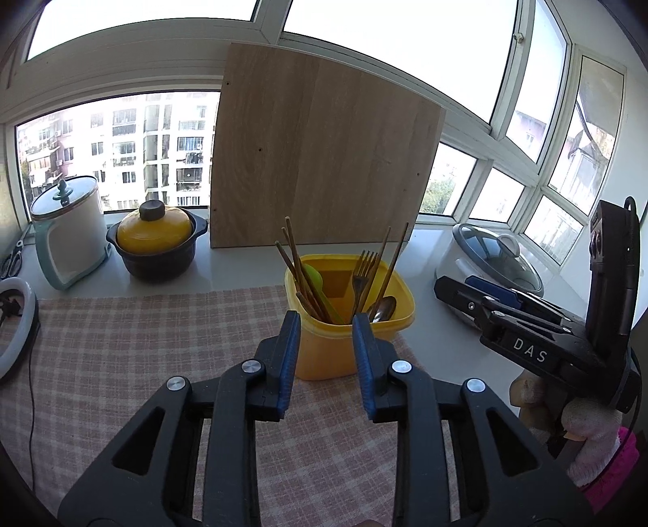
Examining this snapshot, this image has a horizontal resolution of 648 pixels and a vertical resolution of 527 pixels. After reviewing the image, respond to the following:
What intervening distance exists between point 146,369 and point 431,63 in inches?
37.84

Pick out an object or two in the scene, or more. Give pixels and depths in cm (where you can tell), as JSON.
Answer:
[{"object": "metal fork", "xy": [363, 268], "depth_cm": 33.2}, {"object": "ring light", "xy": [12, 324]}, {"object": "pink checked cloth", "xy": [122, 345], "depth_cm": 25.6}, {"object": "metal spoon", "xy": [385, 309], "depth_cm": 31.3}, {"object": "white pot", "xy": [69, 231]}, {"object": "yellow-lidded casserole", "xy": [156, 243], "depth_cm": 33.3}]

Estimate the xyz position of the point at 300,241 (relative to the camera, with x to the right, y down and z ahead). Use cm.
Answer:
(-5.6, -3.3, 57.3)

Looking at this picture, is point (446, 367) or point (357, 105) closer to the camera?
point (446, 367)

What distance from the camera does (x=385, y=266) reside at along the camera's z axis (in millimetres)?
330

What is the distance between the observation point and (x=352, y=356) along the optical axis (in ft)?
0.901

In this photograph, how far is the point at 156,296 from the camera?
34.5 cm

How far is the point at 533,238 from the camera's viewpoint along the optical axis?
1220 millimetres

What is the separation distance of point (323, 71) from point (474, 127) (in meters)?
0.565

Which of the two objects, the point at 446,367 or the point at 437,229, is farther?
the point at 437,229

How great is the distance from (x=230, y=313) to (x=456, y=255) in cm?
44.6

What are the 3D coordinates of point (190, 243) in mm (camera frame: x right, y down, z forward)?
(-227, -20, 379)

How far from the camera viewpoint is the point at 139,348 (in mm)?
266

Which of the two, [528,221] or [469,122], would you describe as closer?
[469,122]

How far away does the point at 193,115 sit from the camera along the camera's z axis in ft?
1.404

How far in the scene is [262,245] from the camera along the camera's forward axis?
0.537 metres

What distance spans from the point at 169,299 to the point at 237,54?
44.0cm

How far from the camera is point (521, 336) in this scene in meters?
0.096
